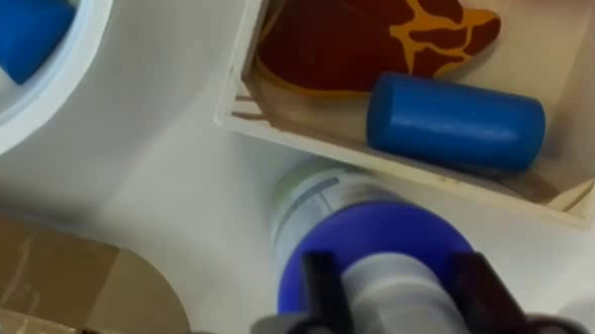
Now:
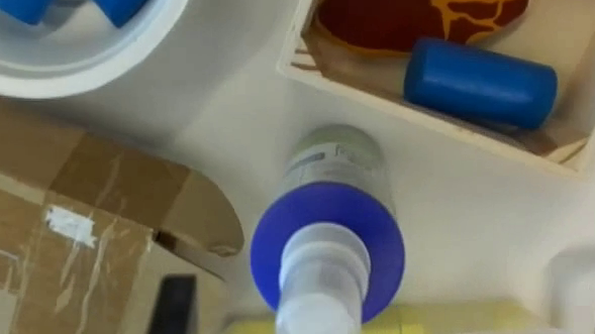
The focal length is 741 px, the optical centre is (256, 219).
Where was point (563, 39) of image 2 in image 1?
[542, 66]
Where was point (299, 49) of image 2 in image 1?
[240, 96]
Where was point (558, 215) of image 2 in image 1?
[555, 268]
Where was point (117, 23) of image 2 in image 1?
[18, 79]
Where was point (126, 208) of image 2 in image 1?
[40, 305]
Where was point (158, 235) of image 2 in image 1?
out of view
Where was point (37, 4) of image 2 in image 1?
out of view
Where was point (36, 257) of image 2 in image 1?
out of view
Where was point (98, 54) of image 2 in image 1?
out of view
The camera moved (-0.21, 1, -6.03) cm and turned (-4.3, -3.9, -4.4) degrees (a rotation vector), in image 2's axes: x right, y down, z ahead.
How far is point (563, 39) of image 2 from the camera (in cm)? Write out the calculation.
Same point in image 1: (542, 66)
Lens distortion: small
Corrected for the turn = (542, 66) rotated by (4.3, 3.9, 4.4) degrees = (621, 27)
Parallax in x = 621 - 563 = 58 px
Pixels from centre = 621 - 256 = 365 px
Depth = (focal length * move right - pixels from centre * move ahead) / parallax = (741 * (-0.21) - 365 * (-6.03)) / 58 = (-155.61 - (-2200.95)) / 58 = 2045.34 / 58 = 35.3 cm
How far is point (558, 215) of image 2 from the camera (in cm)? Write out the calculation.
Same point in image 1: (555, 268)
Lens distortion: small
Corrected for the turn = (555, 268) rotated by (4.3, 3.9, 4.4) degrees = (612, 238)
Parallax in x = 612 - 558 = 54 px
Pixels from centre = 612 - 256 = 356 px
Depth = (focal length * move right - pixels from centre * move ahead) / parallax = (741 * (-0.21) - 356 * (-6.03)) / 54 = (-155.61 - (-2146.68)) / 54 = 1991.07 / 54 = 36.9 cm
